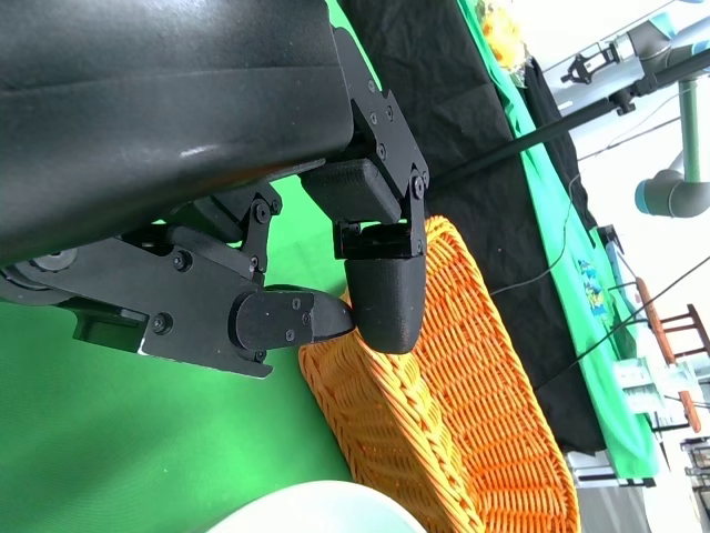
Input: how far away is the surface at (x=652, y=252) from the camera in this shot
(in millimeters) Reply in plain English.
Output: About 1639 mm from the camera.
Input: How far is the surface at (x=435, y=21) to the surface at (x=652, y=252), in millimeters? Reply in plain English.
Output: My estimate is 1367 mm.
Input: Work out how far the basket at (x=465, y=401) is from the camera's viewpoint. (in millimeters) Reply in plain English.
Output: Close to 379 mm.
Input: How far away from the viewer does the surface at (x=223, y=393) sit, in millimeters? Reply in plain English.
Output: Estimated at 230 mm.
